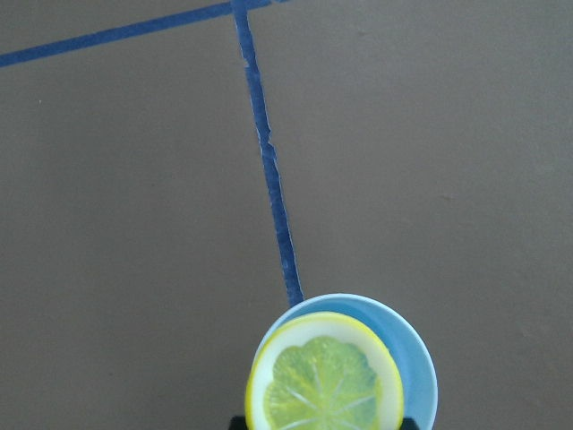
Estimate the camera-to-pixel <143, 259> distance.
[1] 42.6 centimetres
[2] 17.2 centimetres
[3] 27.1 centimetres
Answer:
[3] 27.1 centimetres
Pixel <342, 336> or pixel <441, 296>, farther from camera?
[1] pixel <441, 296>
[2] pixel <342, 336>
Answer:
[1] pixel <441, 296>
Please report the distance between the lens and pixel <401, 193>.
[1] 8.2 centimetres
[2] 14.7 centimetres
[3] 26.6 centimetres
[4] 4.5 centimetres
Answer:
[3] 26.6 centimetres
